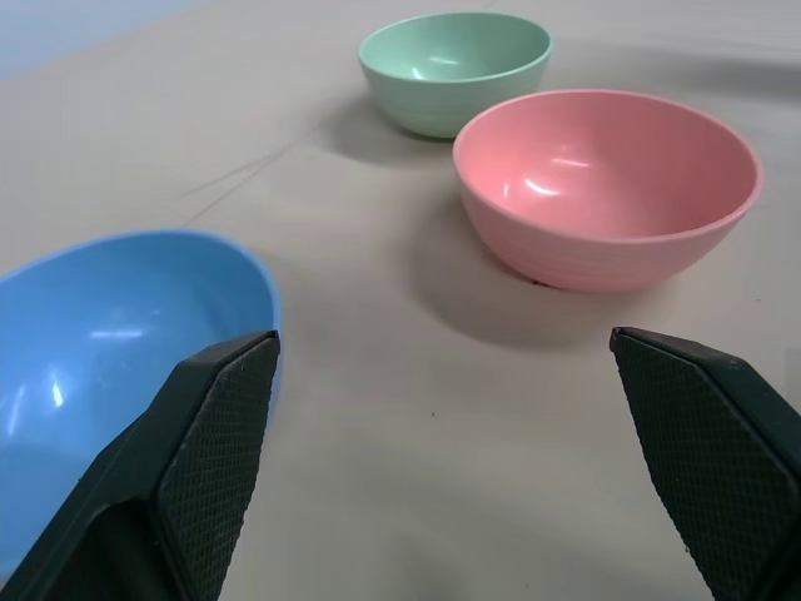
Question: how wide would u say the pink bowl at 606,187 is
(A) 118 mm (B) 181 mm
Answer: (A)

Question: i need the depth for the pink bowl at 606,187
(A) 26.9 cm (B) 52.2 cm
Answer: (A)

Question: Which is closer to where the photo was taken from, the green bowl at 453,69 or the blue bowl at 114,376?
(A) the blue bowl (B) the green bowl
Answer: (A)

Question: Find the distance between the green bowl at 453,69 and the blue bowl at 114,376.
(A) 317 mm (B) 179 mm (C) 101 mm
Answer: (A)

